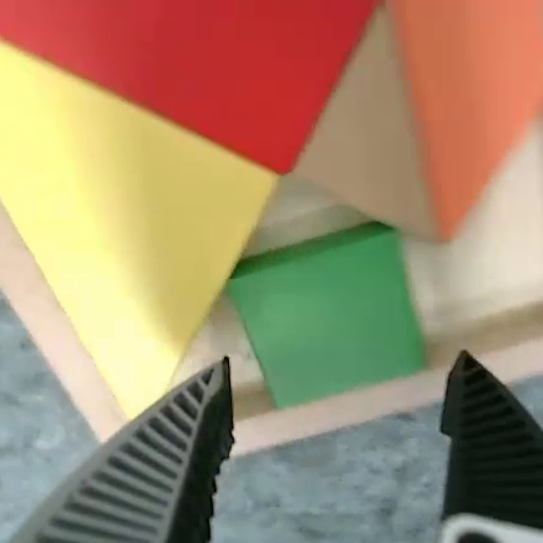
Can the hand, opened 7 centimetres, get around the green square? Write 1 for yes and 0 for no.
1
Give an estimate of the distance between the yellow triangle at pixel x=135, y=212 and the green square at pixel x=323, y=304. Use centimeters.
About 4 centimetres.
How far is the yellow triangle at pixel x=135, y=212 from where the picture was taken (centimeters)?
Its depth is about 9 centimetres.
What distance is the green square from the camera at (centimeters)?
That's 11 centimetres.
